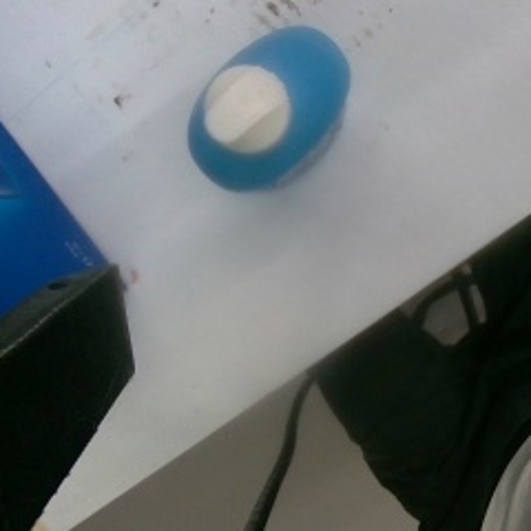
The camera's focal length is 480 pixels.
**Question:** What does the white cap at (246, 94) measure across? Tell me briefly.
**Answer:** 3.2 centimetres or so.

**Question:** What's the depth of the white cap at (246, 94) in this frame? Tell me briefly.
**Answer:** Depth: 17.9 centimetres.

